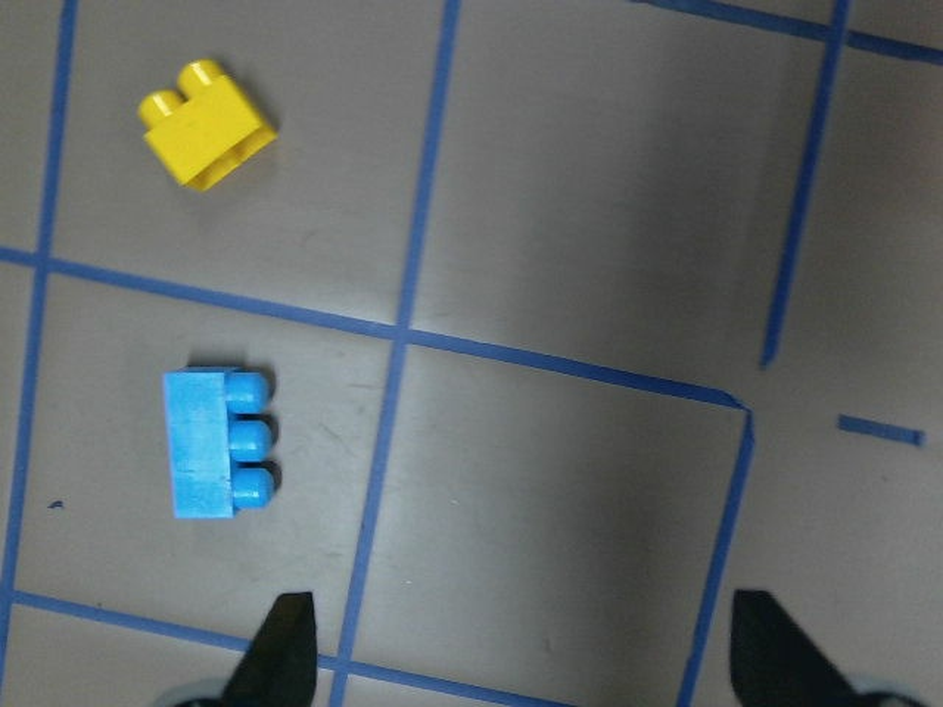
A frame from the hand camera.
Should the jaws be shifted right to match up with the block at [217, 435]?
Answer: Nope.
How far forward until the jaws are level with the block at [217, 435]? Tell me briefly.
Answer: Approx. 27.0 centimeters.
